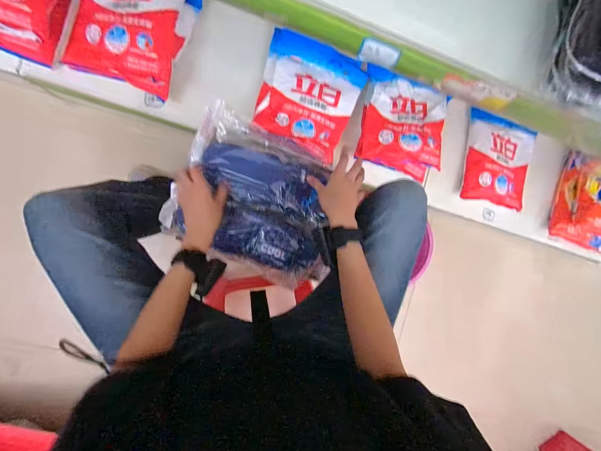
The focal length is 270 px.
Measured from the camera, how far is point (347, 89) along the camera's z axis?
769mm

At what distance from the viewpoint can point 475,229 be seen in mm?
1245

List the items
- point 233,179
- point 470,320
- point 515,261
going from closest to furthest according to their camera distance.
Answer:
point 233,179, point 515,261, point 470,320

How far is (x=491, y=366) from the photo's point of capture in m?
1.626

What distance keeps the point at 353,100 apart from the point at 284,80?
0.201m

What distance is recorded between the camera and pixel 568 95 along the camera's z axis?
0.346 m

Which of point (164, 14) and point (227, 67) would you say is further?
point (227, 67)

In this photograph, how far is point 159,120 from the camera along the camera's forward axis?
0.908 metres

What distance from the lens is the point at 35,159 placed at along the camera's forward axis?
1248 mm

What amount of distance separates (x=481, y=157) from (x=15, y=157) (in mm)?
1831

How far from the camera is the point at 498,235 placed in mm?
1185

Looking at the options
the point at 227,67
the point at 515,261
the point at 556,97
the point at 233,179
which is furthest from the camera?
the point at 515,261

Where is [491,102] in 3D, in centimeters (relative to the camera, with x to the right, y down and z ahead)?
(26.0, -16.9, 36.9)

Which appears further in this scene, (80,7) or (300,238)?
(80,7)

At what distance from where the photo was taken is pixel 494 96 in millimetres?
362

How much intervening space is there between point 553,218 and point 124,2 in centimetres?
143.8

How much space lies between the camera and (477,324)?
1.507 metres

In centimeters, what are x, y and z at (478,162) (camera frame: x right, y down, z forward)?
(56.9, -20.1, 86.6)

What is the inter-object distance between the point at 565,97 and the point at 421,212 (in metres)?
0.240

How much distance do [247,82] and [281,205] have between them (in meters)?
0.532

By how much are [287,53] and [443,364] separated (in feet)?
5.840

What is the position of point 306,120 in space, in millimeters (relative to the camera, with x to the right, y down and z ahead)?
(17, -284, 731)

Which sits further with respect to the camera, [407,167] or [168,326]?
[407,167]
